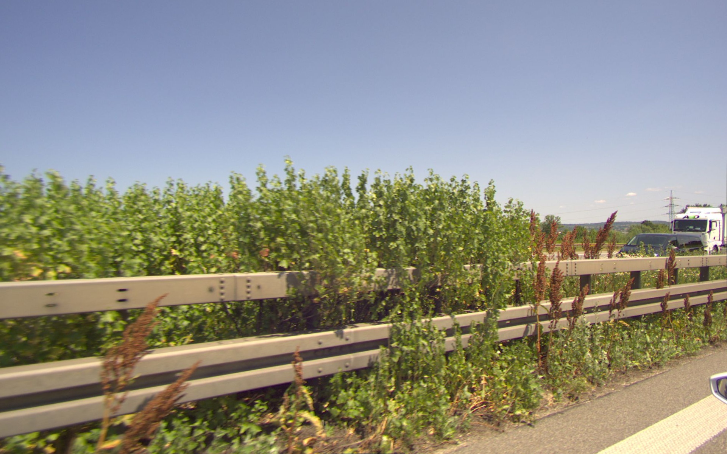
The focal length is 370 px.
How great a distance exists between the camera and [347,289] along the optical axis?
2.84m

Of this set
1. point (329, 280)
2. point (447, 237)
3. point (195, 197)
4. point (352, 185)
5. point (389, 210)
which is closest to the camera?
point (329, 280)

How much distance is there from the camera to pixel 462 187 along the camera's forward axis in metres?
3.63

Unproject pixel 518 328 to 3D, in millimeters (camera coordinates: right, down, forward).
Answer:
(1550, 969, 3807)

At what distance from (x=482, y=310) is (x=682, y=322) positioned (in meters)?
3.70

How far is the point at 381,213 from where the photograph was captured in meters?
3.24

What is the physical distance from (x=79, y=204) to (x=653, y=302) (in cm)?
656

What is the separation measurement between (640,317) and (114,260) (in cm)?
693

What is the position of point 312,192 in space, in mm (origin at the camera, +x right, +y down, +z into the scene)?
(-475, -319, 3270)

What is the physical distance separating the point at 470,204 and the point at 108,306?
9.42 ft

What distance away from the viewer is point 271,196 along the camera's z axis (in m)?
2.77

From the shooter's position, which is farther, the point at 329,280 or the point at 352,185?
the point at 352,185

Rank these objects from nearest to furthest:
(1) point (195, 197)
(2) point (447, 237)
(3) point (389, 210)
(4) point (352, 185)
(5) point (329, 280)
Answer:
(5) point (329, 280)
(2) point (447, 237)
(4) point (352, 185)
(3) point (389, 210)
(1) point (195, 197)

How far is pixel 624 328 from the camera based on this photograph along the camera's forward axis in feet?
16.4

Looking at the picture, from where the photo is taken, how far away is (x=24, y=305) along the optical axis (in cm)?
202

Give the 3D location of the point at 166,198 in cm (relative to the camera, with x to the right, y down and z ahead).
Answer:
(-207, -32, 387)

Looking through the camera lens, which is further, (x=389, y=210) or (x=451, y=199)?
(x=451, y=199)

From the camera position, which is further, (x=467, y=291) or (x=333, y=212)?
(x=467, y=291)

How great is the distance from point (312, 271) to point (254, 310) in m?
0.52

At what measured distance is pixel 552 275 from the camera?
4448 millimetres

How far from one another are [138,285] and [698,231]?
40114mm

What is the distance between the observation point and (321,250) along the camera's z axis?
270 centimetres

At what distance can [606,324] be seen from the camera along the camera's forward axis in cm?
491
